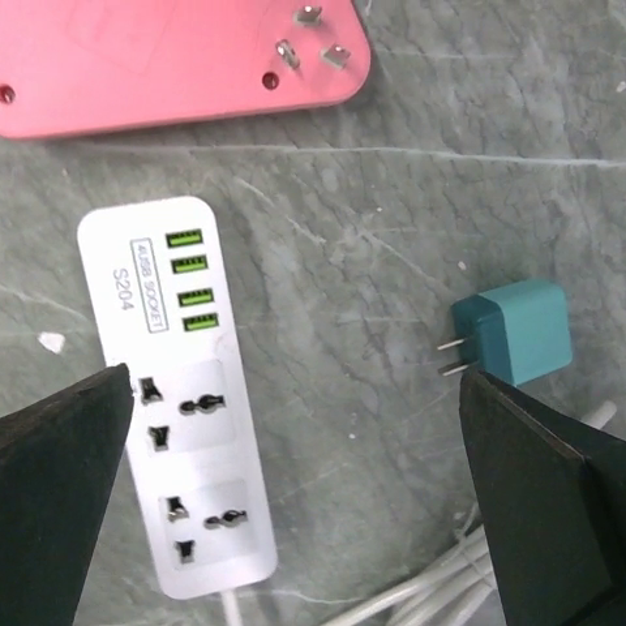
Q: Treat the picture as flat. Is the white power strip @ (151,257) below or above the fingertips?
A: above
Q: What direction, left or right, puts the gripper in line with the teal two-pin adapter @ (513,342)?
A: right
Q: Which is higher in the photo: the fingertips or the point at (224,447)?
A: the fingertips
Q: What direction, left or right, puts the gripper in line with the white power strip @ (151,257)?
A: left
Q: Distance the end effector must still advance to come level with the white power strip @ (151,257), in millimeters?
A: 64 millimeters
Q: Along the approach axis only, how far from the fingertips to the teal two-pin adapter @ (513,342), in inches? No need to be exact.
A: 3 inches
